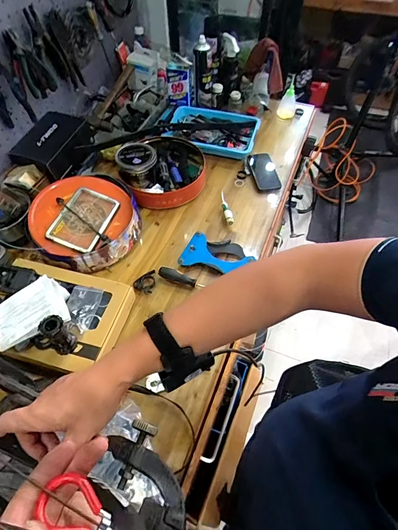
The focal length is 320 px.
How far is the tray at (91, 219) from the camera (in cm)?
87.5
